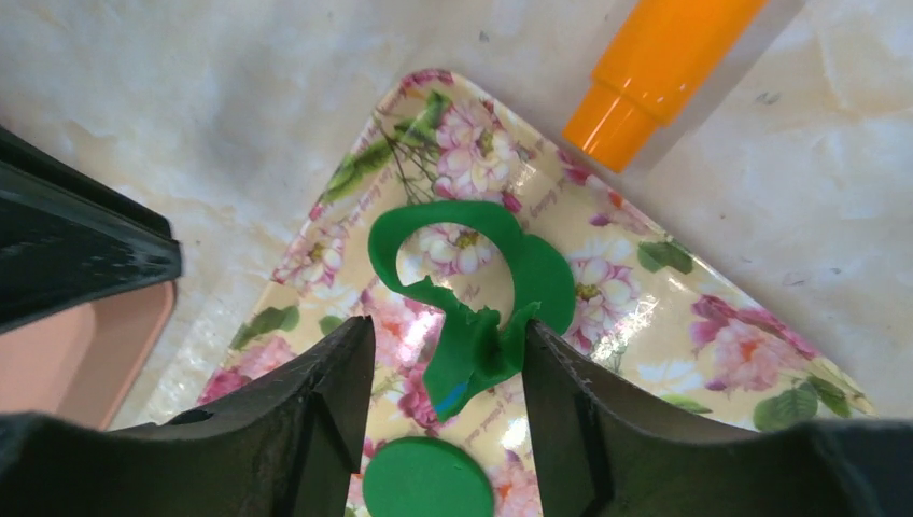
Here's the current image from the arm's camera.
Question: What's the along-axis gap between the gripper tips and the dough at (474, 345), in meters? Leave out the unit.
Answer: 0.007

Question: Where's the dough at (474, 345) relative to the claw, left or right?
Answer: right

